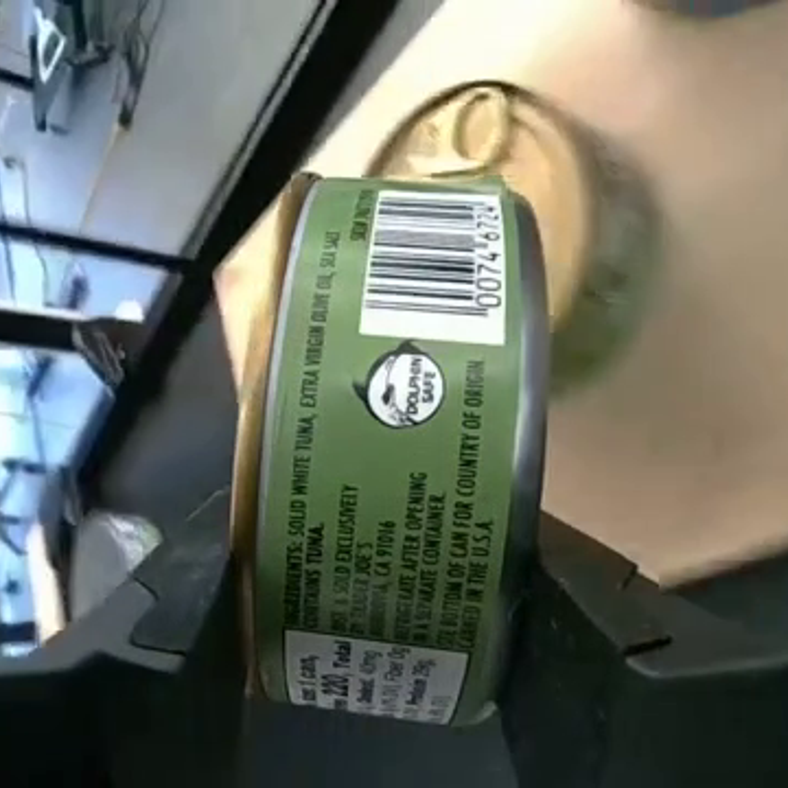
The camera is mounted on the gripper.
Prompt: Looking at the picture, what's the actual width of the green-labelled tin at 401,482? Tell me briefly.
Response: About 32 millimetres across.

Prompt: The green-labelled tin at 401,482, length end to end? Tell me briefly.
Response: Maybe 71 millimetres.

